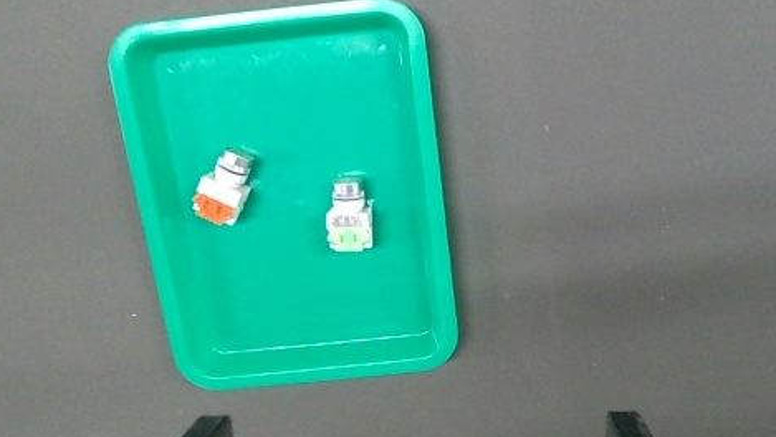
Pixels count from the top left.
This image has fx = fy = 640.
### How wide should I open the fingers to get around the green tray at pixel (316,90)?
26.4 cm

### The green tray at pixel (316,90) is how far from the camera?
56.1 cm

